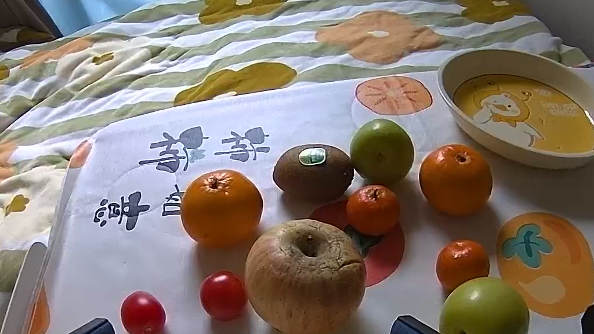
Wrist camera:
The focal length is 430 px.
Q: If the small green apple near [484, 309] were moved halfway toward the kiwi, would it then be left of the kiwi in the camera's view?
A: no
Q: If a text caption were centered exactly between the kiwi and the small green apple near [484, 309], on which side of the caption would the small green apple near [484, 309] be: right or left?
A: right
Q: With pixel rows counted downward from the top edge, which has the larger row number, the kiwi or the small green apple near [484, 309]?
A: the small green apple
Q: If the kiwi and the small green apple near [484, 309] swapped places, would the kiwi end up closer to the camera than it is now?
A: yes
